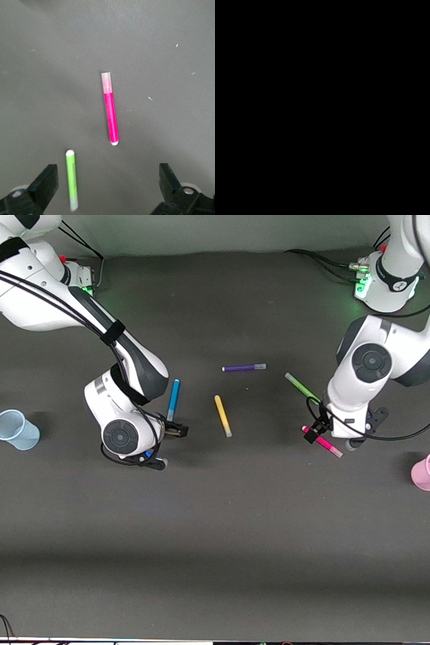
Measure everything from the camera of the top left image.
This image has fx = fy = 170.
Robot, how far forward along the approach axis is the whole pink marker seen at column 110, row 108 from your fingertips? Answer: approximately 15 cm
